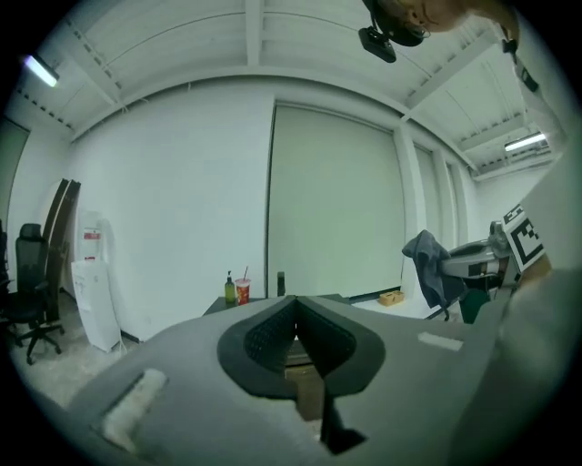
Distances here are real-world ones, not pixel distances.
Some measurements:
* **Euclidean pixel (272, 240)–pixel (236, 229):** 29.7 cm
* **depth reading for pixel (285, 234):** 108.7 cm
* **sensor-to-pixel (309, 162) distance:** 113.4 cm
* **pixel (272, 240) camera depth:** 107.2 cm
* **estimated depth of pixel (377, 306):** 112.4 cm
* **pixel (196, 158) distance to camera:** 85.2 cm
